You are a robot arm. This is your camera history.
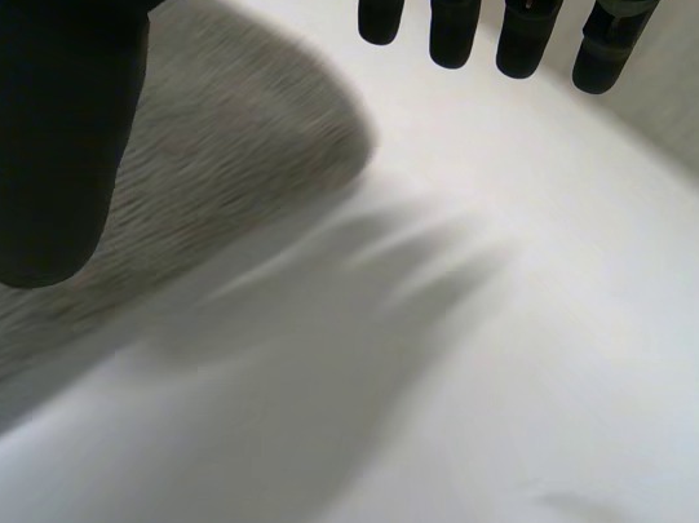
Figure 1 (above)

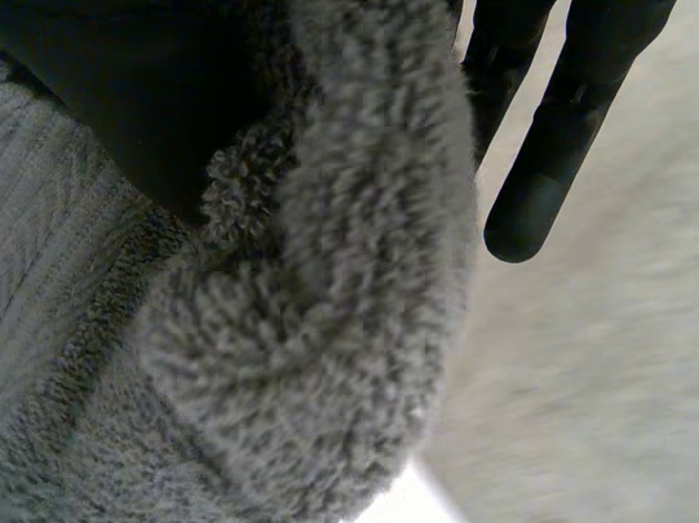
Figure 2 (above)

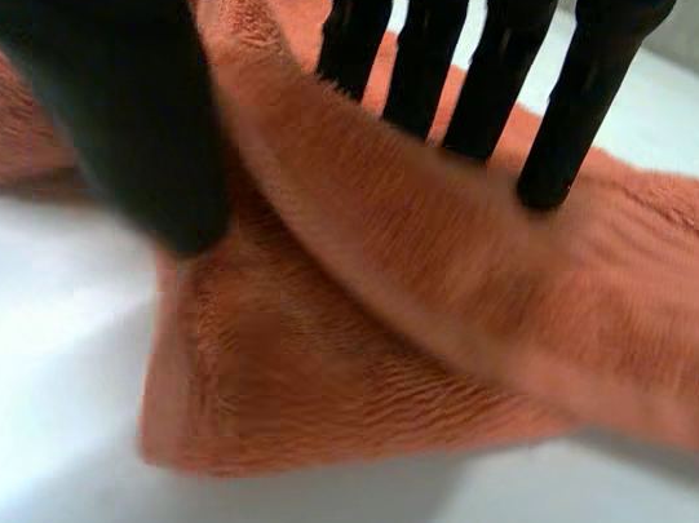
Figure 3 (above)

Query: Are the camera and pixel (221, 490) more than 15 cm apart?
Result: No
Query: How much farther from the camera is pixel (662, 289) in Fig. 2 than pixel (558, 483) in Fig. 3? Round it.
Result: 41 cm
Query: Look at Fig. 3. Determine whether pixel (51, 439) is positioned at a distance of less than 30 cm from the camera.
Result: Yes
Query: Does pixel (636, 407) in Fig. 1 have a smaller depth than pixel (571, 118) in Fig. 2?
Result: No
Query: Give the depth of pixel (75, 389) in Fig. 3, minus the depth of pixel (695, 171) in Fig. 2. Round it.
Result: -42 cm
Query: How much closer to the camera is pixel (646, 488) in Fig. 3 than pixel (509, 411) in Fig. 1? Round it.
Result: 7 cm
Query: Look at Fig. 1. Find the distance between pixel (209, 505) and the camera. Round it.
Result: 14 cm
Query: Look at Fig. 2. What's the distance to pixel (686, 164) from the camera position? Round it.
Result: 56 cm
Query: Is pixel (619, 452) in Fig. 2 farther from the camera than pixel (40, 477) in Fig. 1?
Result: Yes
